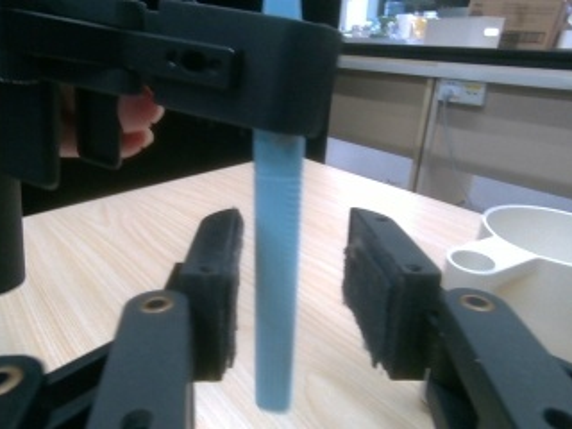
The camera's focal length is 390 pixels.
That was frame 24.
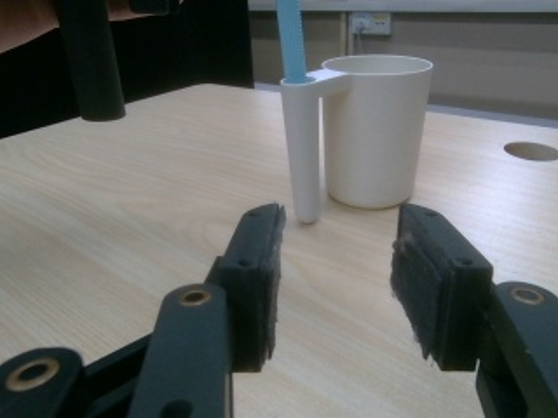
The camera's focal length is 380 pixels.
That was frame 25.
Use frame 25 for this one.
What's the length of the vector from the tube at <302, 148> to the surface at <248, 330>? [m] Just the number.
0.173

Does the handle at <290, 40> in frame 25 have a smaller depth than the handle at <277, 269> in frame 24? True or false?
false

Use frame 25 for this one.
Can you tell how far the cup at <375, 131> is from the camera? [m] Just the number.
0.243

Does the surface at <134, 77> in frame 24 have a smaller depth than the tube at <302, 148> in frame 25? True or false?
true

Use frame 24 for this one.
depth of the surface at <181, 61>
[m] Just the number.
0.082

